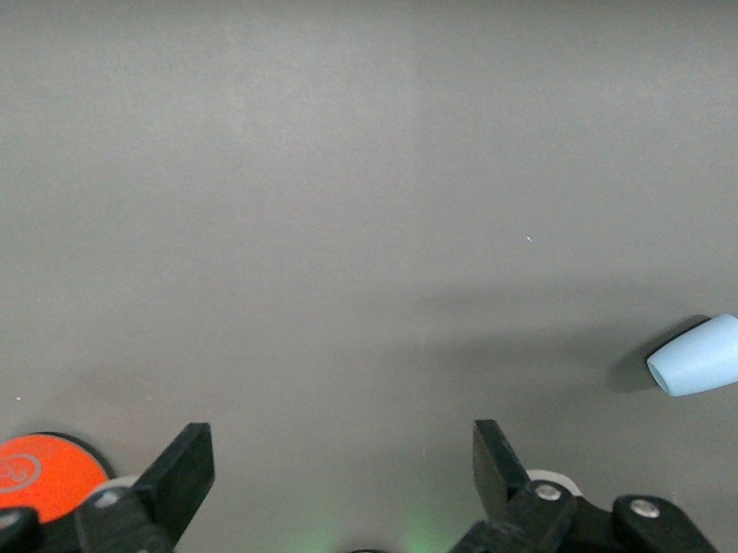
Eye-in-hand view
<question>Which object has the greater depth, the cup at pixel (697, 355) or the spot at pixel (424, 537)?</question>
<answer>The spot at pixel (424, 537).</answer>
<question>Quick one: depth of the orange can at pixel (40, 474)? (Unit: centimeters)</question>
<answer>About 57.9 cm.</answer>
<question>So how far away from us is the spot at pixel (339, 192) in this picture? (Unit: centimeters)</question>
<answer>About 54.6 cm.</answer>
<question>What's the depth of the spot at pixel (174, 413) in this frame? (Unit: centimeters)</question>
<answer>About 61.4 cm.</answer>
<question>the camera and the spot at pixel (642, 99) more than 100 cm apart? (Y/N)</question>
<answer>N.</answer>
<question>Estimate the camera's range to the spot at pixel (84, 267). (Unit: centimeters)</question>
<answer>About 57.0 cm.</answer>
<question>Estimate depth: the spot at pixel (649, 271). (Unit: centimeters)</question>
<answer>About 56.3 cm.</answer>
